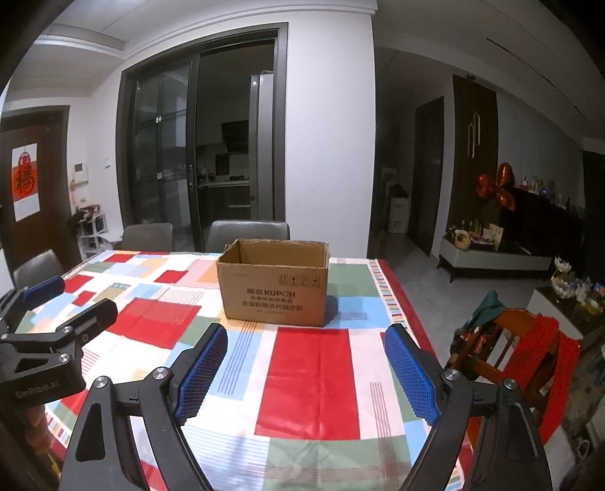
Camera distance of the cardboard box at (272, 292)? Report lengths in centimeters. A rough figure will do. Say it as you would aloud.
forty-eight centimetres
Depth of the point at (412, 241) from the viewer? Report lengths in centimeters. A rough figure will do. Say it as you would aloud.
three hundred thirty centimetres
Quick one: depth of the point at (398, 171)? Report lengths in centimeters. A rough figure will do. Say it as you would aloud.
three hundred forty-two centimetres
